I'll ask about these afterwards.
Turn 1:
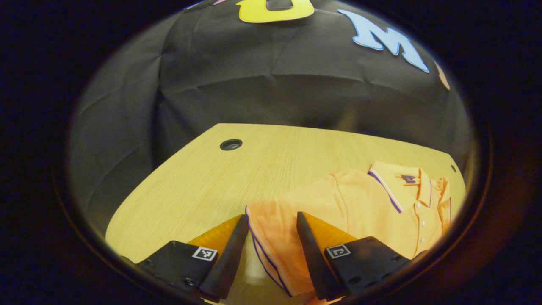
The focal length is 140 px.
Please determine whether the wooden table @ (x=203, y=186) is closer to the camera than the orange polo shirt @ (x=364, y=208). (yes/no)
No.

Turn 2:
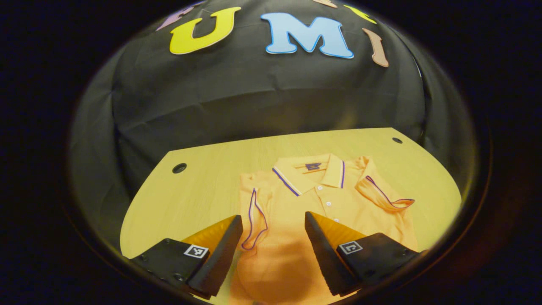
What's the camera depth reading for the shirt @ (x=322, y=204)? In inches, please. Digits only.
9.3

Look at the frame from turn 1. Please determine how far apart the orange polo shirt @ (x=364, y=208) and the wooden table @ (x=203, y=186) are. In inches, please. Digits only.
10.0

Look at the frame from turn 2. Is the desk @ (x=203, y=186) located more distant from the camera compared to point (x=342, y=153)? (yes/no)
No.

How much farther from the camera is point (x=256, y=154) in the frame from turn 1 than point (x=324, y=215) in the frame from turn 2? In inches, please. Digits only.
2.5

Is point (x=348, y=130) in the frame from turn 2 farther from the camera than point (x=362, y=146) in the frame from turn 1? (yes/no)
Yes.

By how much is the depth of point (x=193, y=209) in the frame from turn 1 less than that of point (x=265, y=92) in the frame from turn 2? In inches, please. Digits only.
12.2

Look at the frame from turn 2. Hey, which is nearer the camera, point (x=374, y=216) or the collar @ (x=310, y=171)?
point (x=374, y=216)

